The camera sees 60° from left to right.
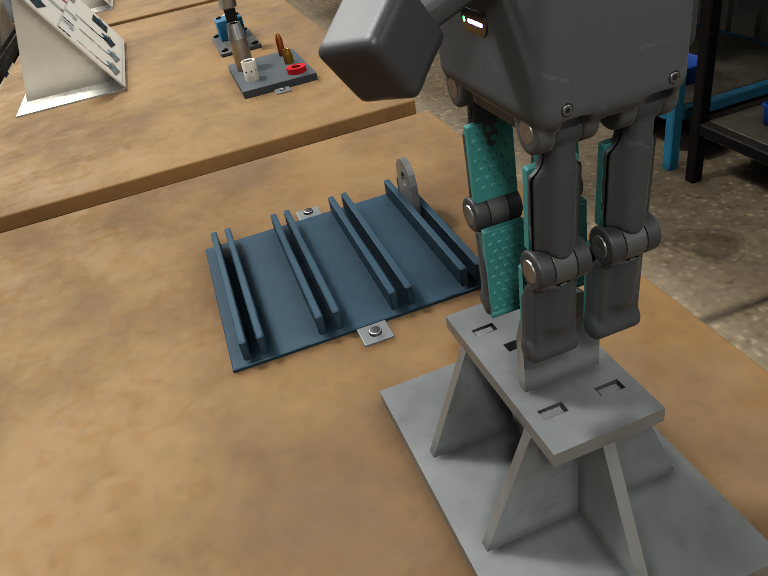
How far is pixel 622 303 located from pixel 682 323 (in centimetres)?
22.7

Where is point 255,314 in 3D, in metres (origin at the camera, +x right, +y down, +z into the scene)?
(-0.100, 0.021, 0.523)

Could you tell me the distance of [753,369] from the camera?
0.42m

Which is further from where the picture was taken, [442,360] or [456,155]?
[456,155]

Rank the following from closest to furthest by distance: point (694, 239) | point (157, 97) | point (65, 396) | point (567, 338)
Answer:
1. point (567, 338)
2. point (65, 396)
3. point (157, 97)
4. point (694, 239)

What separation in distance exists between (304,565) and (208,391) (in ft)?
0.57

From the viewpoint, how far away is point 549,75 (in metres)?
0.19

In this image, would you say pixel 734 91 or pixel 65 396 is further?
pixel 734 91

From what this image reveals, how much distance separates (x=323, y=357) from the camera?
501mm

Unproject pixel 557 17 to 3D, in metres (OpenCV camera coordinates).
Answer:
(0.048, -0.075, 0.185)

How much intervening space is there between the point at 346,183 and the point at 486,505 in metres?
0.45

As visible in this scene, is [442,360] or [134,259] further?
[134,259]

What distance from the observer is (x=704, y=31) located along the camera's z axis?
6.591 feet

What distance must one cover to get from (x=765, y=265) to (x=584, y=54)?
195.1 centimetres

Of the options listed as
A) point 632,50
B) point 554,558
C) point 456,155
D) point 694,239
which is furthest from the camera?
point 694,239

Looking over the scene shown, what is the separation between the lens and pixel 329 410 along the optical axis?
454 mm

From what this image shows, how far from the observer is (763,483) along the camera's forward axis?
1.167ft

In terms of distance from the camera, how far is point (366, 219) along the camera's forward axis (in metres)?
0.66

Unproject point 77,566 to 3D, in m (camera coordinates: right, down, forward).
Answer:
(-0.176, 0.160, 0.384)

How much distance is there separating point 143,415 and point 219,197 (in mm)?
344

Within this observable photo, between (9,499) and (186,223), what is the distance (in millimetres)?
356

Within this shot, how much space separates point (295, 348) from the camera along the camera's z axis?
50.9cm

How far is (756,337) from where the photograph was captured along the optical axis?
1644 millimetres
